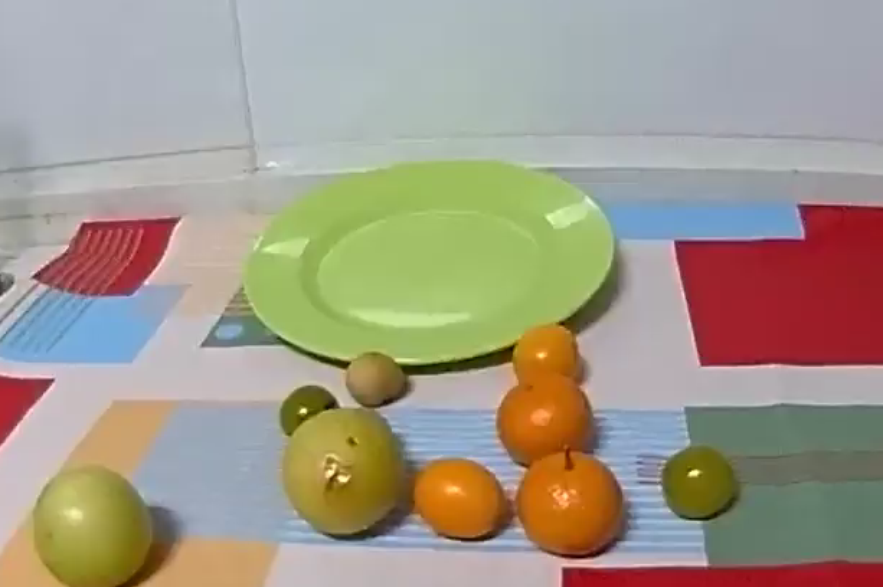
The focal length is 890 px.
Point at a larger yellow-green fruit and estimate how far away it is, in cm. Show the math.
Location: (337, 472)
Edge pixels: (314, 415), (370, 527)
Size in pixels = √((370 − 314)² + (527 − 415)²) = 125 px
Actual size ≈ 4.9 cm
Distance = focal length × actual size ÷ size in pixels = 890 × 4.9 ÷ 125 = 34.9 cm
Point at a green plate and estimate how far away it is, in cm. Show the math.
Location: (425, 265)
Edge pixels: (248, 263), (611, 263)
Size in pixels = 611 − 248 = 363 px
Actual size ≈ 22.5 cm
Distance = focal length × actual size ÷ size in pixels = 890 × 22.5 ÷ 363 = 55.2 cm
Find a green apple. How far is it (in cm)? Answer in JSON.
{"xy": [90, 524], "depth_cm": 31.2}
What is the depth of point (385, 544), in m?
0.350
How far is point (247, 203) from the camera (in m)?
0.638
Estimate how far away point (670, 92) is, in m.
0.589
